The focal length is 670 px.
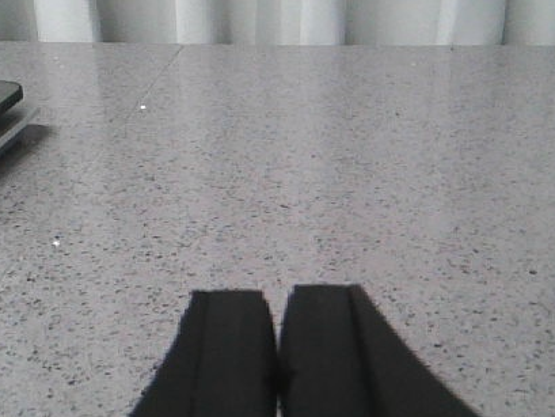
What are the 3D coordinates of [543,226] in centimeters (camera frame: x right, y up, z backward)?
(13.9, -0.9, -35.7)

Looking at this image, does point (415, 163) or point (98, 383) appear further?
point (415, 163)

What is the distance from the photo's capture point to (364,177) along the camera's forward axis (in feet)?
1.33

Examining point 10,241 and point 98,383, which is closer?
point 98,383

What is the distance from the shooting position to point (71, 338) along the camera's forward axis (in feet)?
0.90

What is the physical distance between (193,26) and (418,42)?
23.9 cm

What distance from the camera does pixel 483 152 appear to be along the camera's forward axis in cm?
43.9

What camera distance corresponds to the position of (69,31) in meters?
0.70

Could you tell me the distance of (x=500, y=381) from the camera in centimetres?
25.7

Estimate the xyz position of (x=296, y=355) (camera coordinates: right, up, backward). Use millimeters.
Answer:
(2, -19, -91)

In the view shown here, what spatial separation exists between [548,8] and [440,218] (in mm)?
426

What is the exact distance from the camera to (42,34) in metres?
0.71

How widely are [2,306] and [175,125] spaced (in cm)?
21.8

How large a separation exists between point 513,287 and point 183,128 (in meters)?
0.26

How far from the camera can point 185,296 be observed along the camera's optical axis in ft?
0.98

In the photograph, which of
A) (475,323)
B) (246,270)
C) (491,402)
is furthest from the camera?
(246,270)

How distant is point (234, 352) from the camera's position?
8.9cm

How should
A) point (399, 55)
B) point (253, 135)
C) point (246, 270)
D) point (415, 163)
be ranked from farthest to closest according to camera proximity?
point (399, 55)
point (253, 135)
point (415, 163)
point (246, 270)

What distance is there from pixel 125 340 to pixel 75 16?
0.52 metres

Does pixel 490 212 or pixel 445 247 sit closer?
pixel 445 247

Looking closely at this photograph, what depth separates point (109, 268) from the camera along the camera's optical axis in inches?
12.51

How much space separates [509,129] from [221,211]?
9.06 inches

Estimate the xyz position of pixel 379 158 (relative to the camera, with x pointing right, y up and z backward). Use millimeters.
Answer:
(66, 33, -432)
